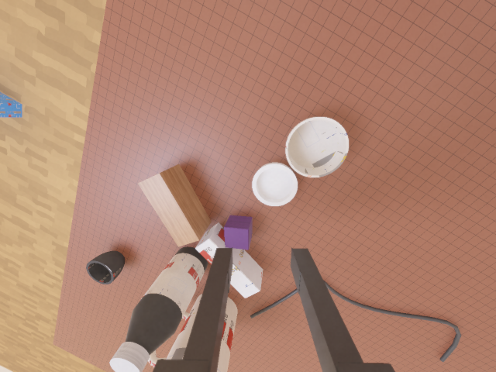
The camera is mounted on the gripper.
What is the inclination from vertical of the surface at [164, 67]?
90 deg
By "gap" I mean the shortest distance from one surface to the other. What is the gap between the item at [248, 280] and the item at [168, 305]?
3.2 centimetres
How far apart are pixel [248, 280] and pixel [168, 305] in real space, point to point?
9.5 centimetres
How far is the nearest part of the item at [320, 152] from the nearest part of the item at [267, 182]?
0.6 centimetres
